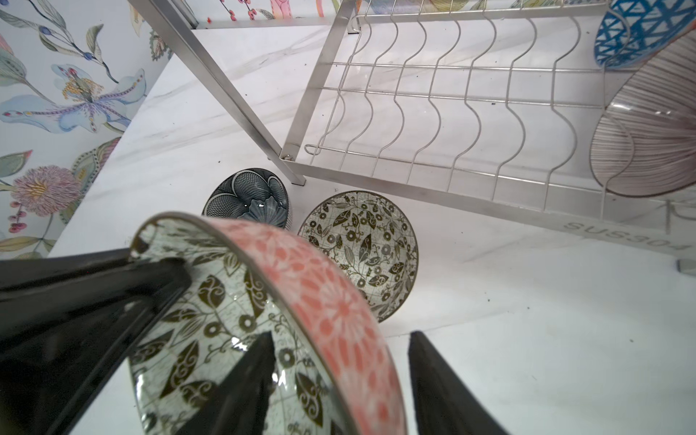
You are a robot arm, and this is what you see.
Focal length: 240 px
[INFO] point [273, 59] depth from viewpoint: 44.3 centimeters.
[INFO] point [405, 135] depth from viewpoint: 30.6 centimeters.
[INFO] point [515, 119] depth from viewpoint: 27.1 centimeters.
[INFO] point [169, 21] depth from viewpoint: 14.8 centimeters.
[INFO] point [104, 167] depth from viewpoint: 48.0 centimeters.
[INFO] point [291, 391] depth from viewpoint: 11.5 centimeters.
